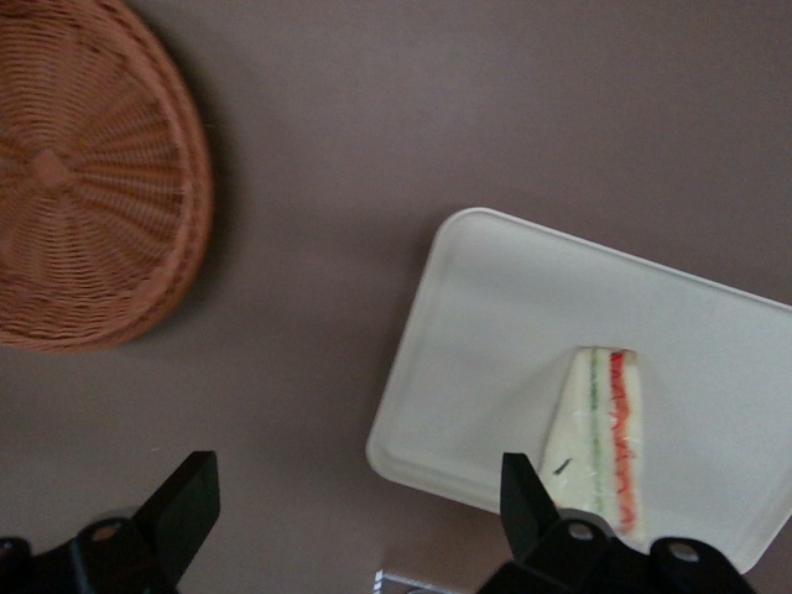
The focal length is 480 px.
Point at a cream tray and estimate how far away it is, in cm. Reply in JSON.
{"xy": [495, 335], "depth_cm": 40.5}
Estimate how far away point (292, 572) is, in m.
0.513
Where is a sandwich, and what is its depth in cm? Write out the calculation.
Pixel: (600, 433)
Endpoints: (587, 348), (593, 512)
Size in pixels = √((593 - 587)² + (512 - 348)²) = 164 px
Physical size ≈ 12.9 cm
Depth = focal length · physical size / size in pixels = 480 · 12.9 / 164 = 37.8 cm
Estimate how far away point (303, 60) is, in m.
0.354
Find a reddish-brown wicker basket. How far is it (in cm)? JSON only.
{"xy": [87, 173], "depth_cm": 38.3}
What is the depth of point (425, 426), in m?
0.439
